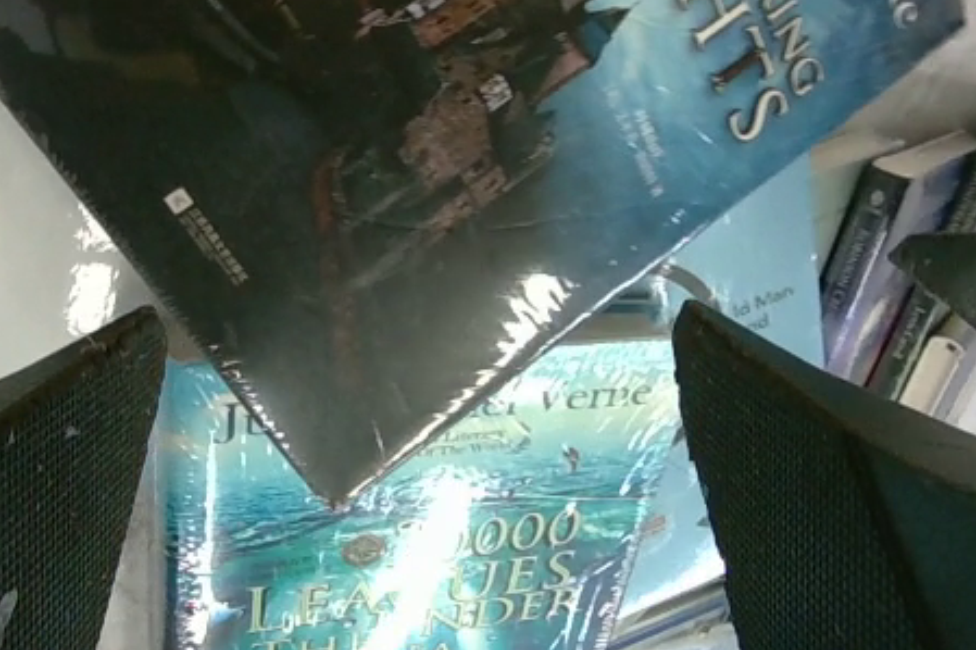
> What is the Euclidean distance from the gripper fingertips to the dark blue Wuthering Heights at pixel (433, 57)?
5.9 cm, roughly.
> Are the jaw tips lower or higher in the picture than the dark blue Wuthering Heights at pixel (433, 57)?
In the picture, the jaw tips appear lower than the dark blue Wuthering Heights at pixel (433, 57).
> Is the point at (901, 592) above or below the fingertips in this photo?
The point at (901, 592) appears below the fingertips in the photo.
